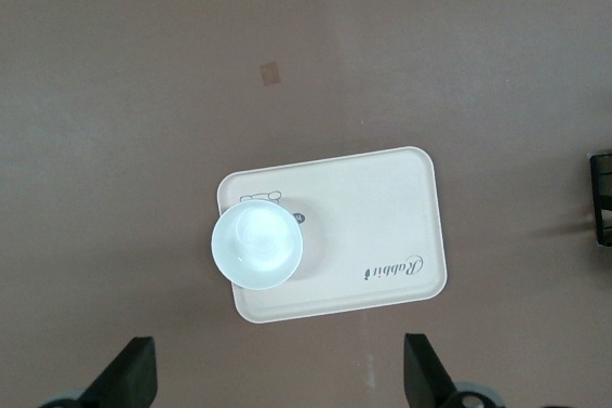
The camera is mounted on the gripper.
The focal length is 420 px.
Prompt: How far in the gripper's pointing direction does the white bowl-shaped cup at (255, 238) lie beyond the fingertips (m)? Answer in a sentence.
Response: It's 0.417 metres.

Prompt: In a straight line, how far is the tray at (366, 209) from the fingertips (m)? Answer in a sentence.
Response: The tray is 0.442 metres away.

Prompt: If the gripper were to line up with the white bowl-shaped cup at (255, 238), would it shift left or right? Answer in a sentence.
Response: I'm going with left.

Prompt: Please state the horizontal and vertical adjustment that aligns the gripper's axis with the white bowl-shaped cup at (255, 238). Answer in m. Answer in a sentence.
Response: It's 0.064 metres left and 0.050 metres down in the gripper's frame.

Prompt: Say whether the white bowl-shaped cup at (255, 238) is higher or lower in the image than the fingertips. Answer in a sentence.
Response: The white bowl-shaped cup at (255, 238) is higher in the image.

